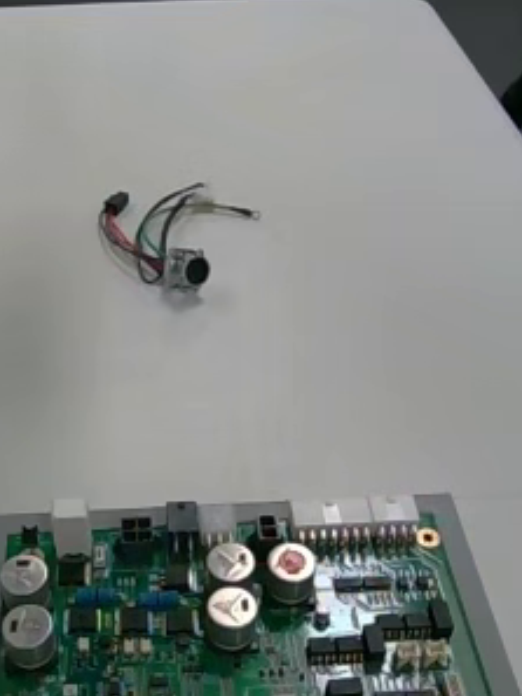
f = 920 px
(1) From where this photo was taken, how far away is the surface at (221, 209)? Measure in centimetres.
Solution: Looking through the camera, the surface at (221, 209) is about 83.5 centimetres away.
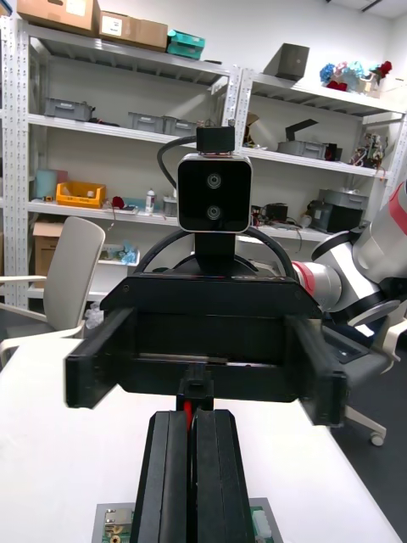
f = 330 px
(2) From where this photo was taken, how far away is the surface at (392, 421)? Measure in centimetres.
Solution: Looking through the camera, the surface at (392, 421) is about 182.3 centimetres away.
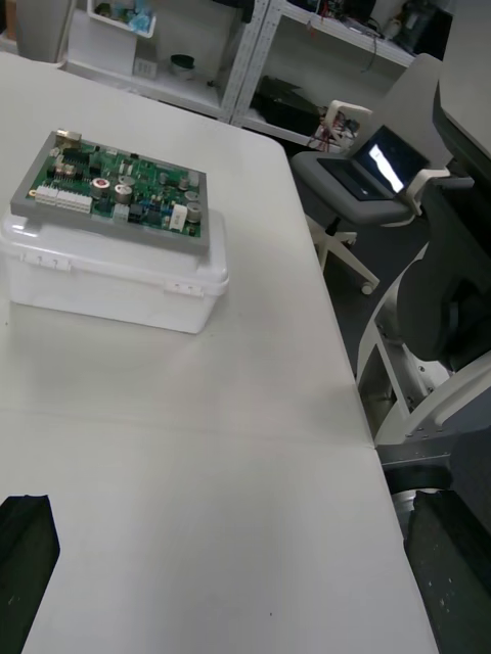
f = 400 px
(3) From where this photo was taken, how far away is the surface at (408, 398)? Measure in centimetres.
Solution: Looking through the camera, the surface at (408, 398) is about 45.8 centimetres away.
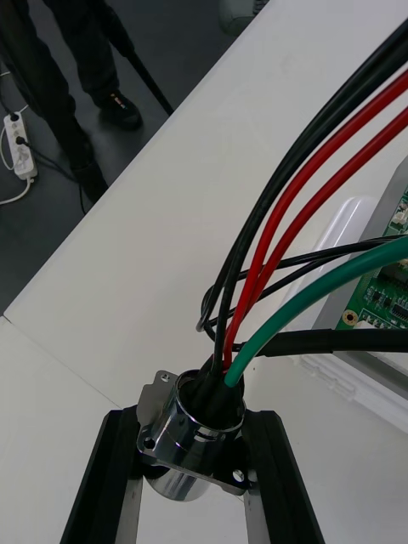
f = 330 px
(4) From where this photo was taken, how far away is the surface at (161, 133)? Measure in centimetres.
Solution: Looking through the camera, the surface at (161, 133) is about 44.3 centimetres away.
